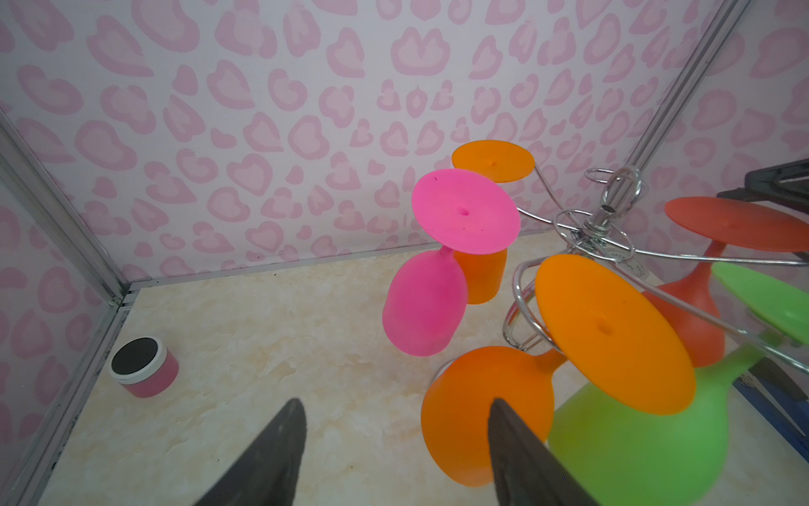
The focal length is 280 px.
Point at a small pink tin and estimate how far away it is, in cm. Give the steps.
Position in the image: (144, 367)
Endpoints: (124, 345), (163, 389)
Size in the image = √((163 − 124)² + (389 − 345)²) = 59 px
Real size ≈ 7.9 cm
Depth = focal length × real size ÷ size in the image = 280 × 7.9 ÷ 59 = 37.5 cm
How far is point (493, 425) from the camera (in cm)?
8.8
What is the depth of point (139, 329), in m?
0.486
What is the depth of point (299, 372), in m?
0.451
